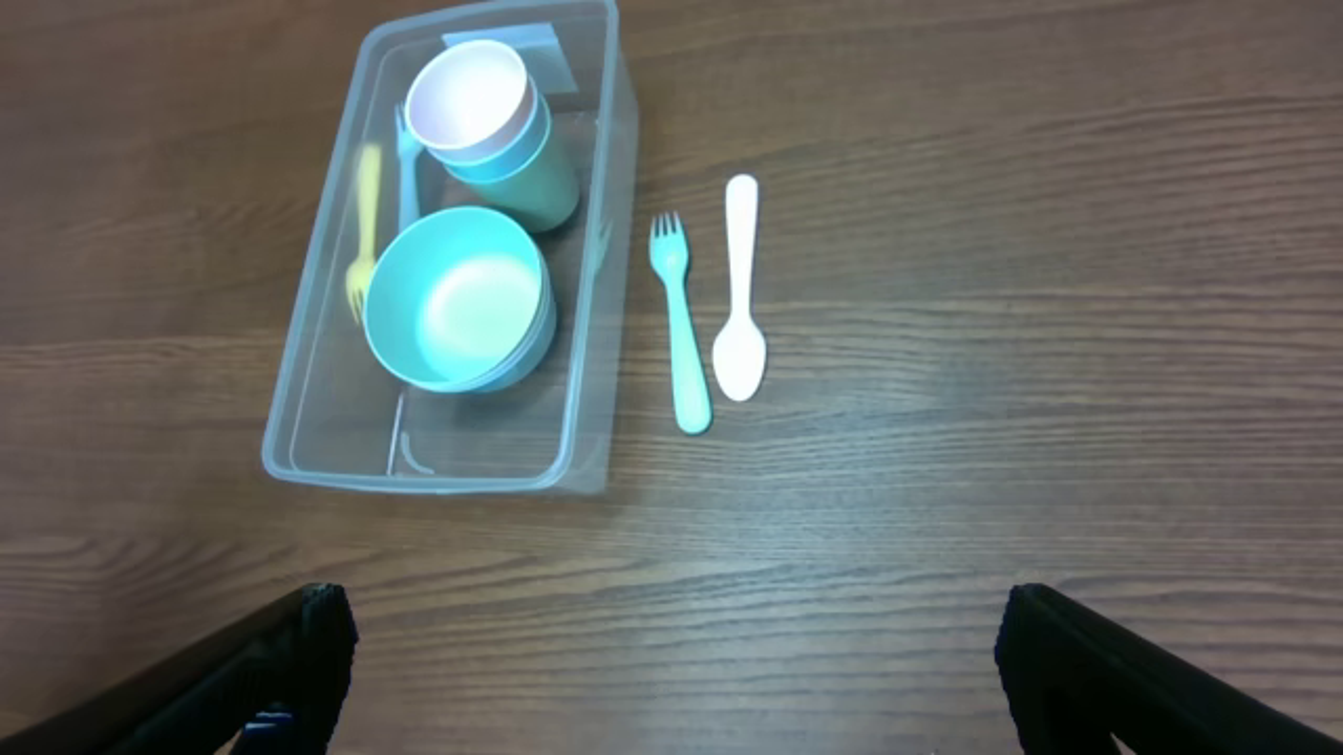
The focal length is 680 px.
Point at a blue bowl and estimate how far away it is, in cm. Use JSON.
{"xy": [458, 300], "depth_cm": 47.4}
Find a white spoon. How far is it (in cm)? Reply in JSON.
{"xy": [739, 344], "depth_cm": 43.0}
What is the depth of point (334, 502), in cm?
46.9
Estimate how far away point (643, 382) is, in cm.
44.3
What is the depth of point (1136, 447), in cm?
36.2
